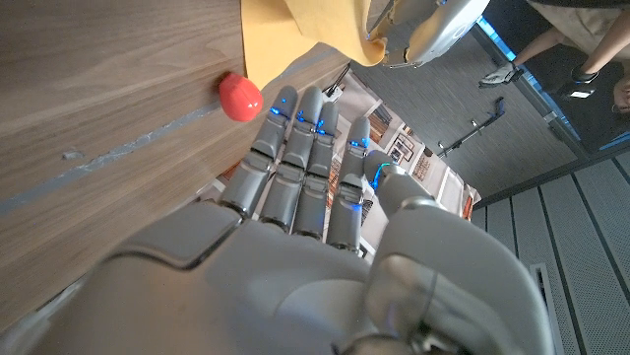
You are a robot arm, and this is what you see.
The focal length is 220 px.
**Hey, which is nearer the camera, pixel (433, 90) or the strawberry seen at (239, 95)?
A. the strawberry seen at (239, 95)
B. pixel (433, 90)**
A

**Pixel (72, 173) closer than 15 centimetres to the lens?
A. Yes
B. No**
B

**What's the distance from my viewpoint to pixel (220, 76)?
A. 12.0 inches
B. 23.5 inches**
A

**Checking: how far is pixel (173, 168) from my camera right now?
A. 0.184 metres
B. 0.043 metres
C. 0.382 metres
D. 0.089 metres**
C

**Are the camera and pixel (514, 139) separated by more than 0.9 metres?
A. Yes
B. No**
A

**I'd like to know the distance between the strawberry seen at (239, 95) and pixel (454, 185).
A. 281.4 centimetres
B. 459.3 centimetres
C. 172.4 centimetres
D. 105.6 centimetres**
D

